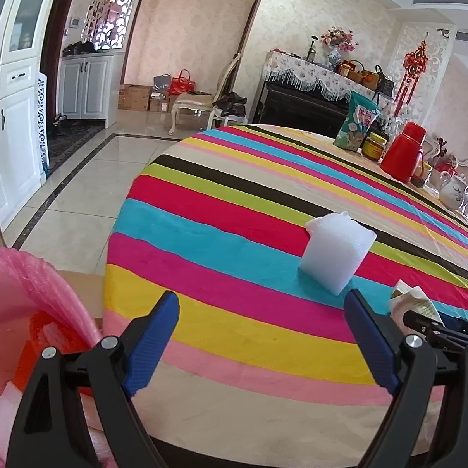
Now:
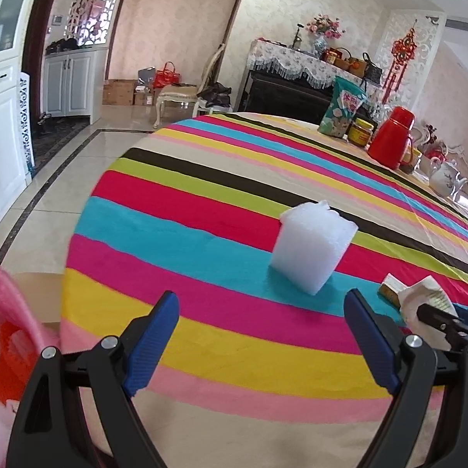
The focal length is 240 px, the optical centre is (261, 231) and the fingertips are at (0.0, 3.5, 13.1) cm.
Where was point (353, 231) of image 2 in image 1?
[372, 240]
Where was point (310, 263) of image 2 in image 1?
[336, 267]
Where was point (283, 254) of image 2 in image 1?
[311, 258]
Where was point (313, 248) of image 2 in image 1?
[339, 254]
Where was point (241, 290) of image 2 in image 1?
[276, 288]
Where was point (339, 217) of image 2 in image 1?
[360, 227]
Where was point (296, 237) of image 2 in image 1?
[324, 244]
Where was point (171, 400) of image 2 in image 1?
[217, 383]
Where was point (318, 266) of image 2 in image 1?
[343, 269]
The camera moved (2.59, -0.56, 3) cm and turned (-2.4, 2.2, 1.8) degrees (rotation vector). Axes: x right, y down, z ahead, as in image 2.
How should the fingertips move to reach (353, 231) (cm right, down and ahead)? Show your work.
Same point in image 1: (372, 240)
Lens distortion: small
With the camera's turn undone = (372, 240) rotated by (2.4, -2.2, -1.8) degrees = (361, 227)
Disparity in x = 361 − 353 = 8 px, too small to triangulate
Estimated depth ≈ 22.4 cm
Right of the camera ≈ 9.1 cm
Down from the camera ≈ 0.0 cm
From the fingertips = (right, down, depth) − fingertips = (9.1, 0.0, 22.4) − (0.0, 3.5, 13.1) = (9.1, -3.5, 9.3) cm
Is that point where the fingertips would close? no
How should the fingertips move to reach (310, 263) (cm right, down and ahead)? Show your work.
Same point in image 1: (336, 267)
Lens distortion: too large to triangulate
Estimated depth ≈ 21.6 cm
Right of the camera ≈ 4.5 cm
Down from the camera ≈ 3.0 cm
From the fingertips = (right, down, depth) − fingertips = (4.5, 3.0, 21.6) − (0.0, 3.5, 13.1) = (4.5, -0.5, 8.5) cm
Is that point where the fingertips would close? no
